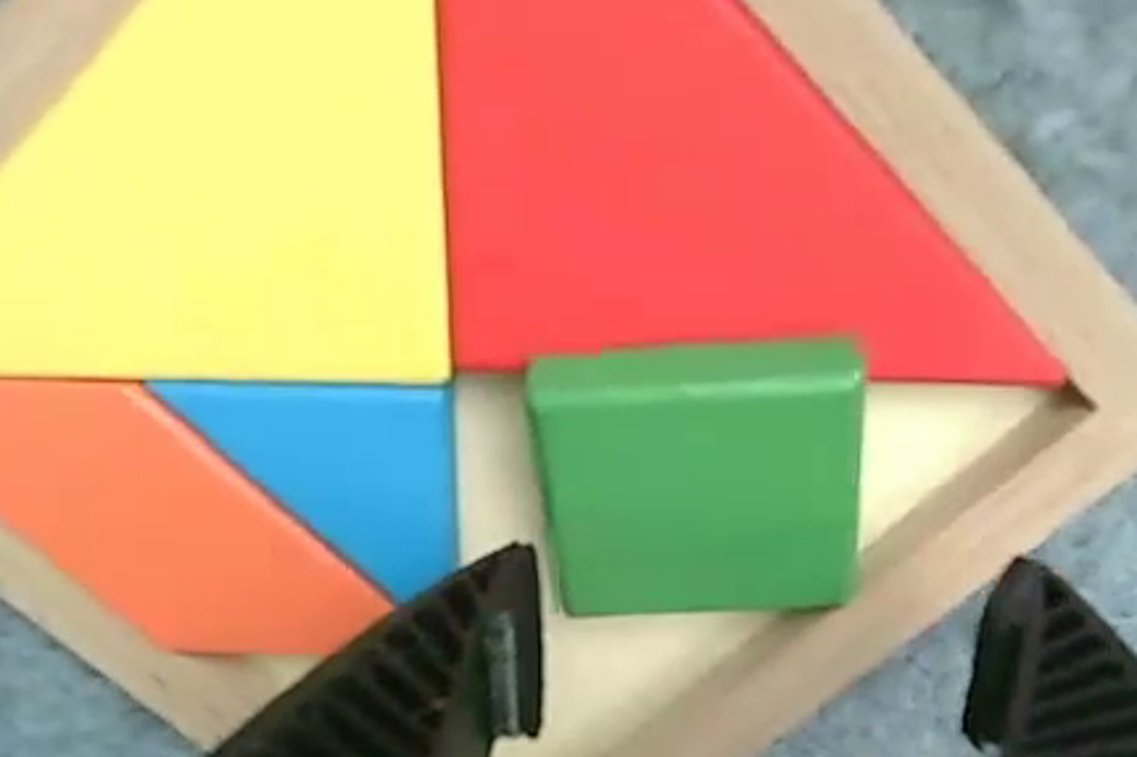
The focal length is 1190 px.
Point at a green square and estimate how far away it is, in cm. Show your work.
Pixel: (700, 473)
Endpoints: (543, 486), (859, 473)
Size in the image = √((859 − 543)² + (486 − 473)²) = 316 px
Actual size ≈ 3.5 cm
Depth = focal length × actual size / size in the image = 1190 × 3.5 / 316 = 13.2 cm
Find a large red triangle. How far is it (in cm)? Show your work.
Pixel: (655, 122)
Endpoints: (452, 314), (769, 35)
Size in the image = √((769 − 452)² + (314 − 35)²) = 422 px
Actual size ≈ 4.4 cm
Depth = focal length × actual size / size in the image = 1190 × 4.4 / 422 = 12.4 cm
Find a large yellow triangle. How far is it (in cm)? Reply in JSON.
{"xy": [233, 175], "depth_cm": 12.5}
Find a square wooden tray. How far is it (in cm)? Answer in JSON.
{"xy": [1090, 418], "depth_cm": 13.5}
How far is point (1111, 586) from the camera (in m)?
0.151
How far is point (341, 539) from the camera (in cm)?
14.0
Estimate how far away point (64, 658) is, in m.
0.158
